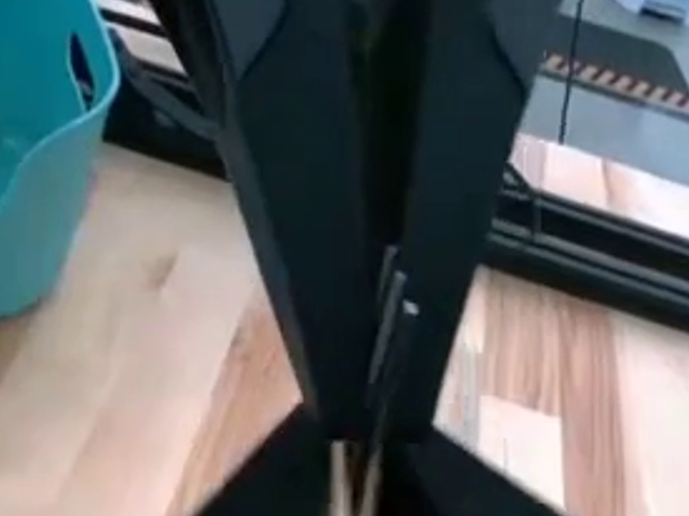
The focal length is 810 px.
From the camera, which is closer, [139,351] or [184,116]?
[139,351]

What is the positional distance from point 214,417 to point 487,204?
0.977 feet

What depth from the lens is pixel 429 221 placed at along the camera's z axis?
8.6 cm

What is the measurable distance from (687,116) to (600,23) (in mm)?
600

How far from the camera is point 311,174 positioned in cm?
8.3

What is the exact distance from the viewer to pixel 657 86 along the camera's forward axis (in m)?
2.96

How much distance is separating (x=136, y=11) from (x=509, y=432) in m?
0.38

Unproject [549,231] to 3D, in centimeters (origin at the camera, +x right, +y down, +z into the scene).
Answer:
(13.0, -1.6, 53.5)

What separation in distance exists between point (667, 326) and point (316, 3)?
0.48 meters

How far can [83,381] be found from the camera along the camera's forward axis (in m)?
0.36

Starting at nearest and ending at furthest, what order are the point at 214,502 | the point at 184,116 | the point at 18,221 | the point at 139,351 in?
the point at 214,502 < the point at 18,221 < the point at 139,351 < the point at 184,116

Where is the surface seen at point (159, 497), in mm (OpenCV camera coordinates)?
(-77, 99, 327)

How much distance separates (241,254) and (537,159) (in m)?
0.26

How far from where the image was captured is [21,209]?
32.2 centimetres

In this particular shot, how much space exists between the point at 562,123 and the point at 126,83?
2.25 m

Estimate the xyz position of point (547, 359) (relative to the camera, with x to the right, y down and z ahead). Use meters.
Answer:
(0.111, 0.057, 0.458)

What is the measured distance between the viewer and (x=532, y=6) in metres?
0.09

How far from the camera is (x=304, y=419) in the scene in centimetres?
9.7

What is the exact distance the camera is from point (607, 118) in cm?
269.6

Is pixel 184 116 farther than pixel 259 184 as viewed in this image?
Yes

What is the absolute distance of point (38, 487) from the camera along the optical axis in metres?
0.31

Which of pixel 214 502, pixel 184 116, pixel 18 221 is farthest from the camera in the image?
pixel 184 116

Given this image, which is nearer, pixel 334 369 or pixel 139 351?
pixel 334 369
